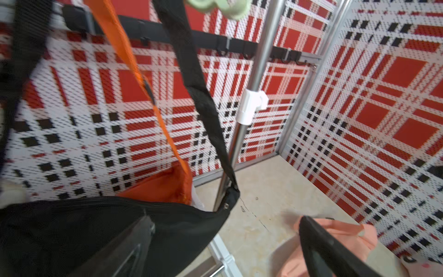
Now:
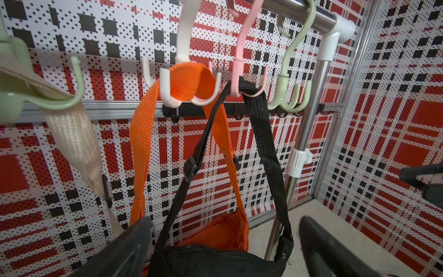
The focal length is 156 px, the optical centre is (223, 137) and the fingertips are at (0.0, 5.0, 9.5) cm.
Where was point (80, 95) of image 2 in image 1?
out of view
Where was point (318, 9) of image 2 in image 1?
out of view
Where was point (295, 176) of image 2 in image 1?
[244, 123]
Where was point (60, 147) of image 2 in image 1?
out of view
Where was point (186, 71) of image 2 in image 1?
out of view
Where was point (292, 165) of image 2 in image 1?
[242, 110]
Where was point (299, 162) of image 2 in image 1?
[249, 105]
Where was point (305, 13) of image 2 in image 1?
out of view
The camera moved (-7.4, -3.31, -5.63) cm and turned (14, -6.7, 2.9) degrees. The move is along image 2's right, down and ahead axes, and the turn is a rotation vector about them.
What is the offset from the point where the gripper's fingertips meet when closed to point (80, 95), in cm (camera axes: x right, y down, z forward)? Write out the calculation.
Same point in image 1: out of view, so can't triangulate
Estimated depth ≈ 12.5 cm
Right of the camera ≈ -11.5 cm
Down from the camera ≈ -3.1 cm
Offset = (right, down, depth) − fingertips = (-11.5, -3.1, 12.5) − (0.0, 5.0, 9.5) = (-11.5, -8.1, 3.0) cm
If I closed now, would that point be between the fingertips? no
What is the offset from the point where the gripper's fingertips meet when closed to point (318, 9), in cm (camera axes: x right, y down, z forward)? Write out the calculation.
Same point in image 1: out of view, so can't triangulate
Estimated depth ≈ 19.9 cm
Right of the camera ≈ 12.2 cm
Down from the camera ≈ -15.3 cm
Offset = (right, down, depth) − fingertips = (12.2, -15.3, 19.9) − (0.0, 5.0, 9.5) = (12.2, -20.3, 10.4) cm
If I closed now, would that point be between the fingertips? no
